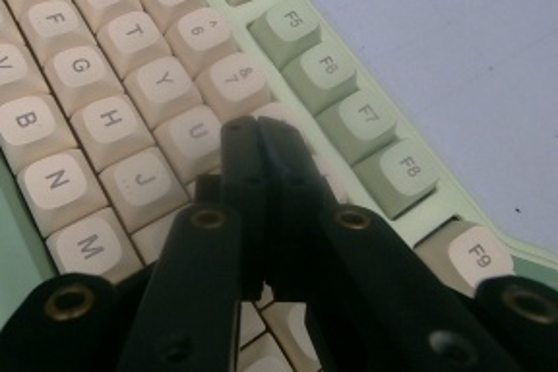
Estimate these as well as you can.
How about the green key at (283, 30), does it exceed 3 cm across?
no
